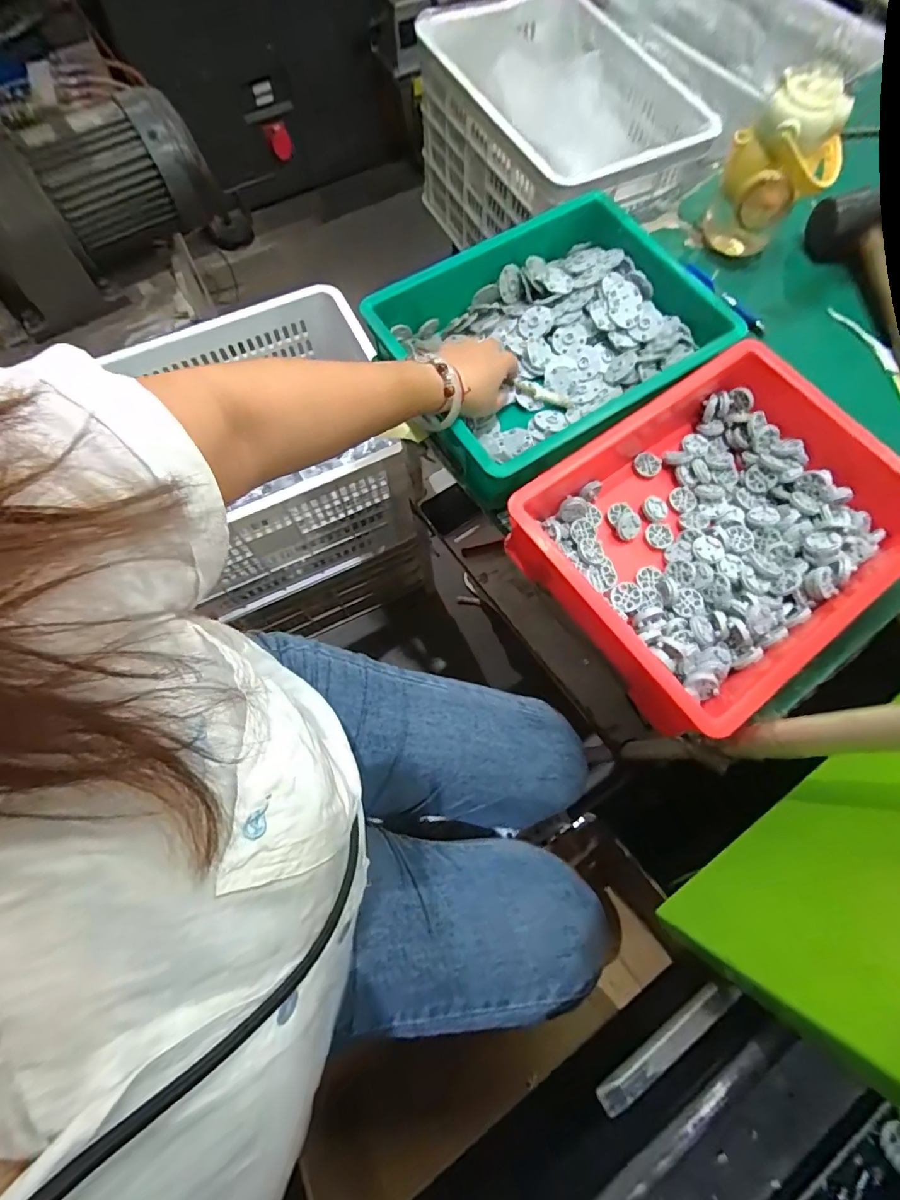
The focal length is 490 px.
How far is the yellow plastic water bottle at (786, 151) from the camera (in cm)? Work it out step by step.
Edges: (844, 79), (709, 250)
True size ≈ 27.2 cm
Size in the image = √((844 − 709)² + (250 − 79)²) = 218 px
Depth = focal length × true size / size in the image = 490 × 27.2 / 218 = 61.1 cm
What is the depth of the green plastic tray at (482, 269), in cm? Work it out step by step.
Edges: (437, 449), (688, 271)
True size ≈ 36.1 cm
Size in the image = √((688 − 437)² + (449 − 271)²) = 308 px
Depth = focal length × true size / size in the image = 490 × 36.1 / 308 = 57.4 cm
